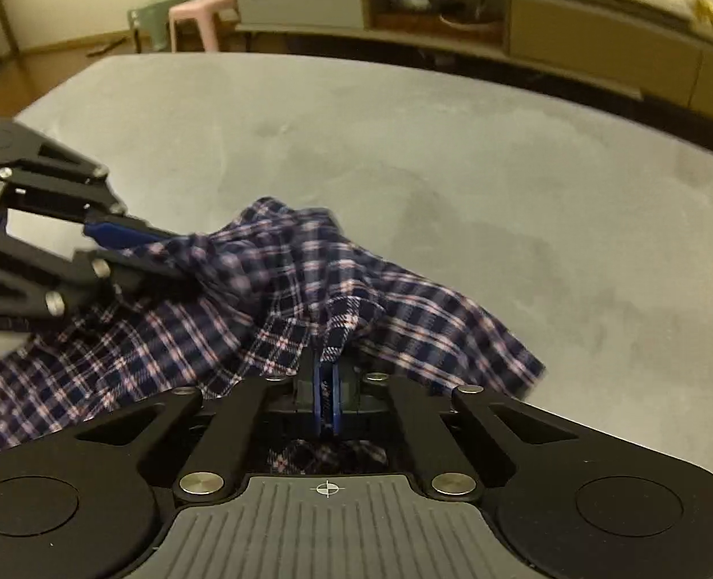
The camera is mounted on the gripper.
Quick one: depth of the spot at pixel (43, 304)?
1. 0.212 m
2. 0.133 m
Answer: 2.
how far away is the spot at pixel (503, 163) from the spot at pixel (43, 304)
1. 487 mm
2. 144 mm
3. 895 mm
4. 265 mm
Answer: 4.
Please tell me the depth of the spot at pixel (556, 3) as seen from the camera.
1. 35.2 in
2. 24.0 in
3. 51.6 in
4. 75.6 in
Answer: 1.
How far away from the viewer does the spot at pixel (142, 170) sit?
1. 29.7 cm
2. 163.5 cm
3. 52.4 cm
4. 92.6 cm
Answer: 1.
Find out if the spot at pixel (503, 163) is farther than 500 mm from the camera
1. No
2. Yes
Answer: 1.
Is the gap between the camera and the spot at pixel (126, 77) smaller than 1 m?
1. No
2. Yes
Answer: 2.
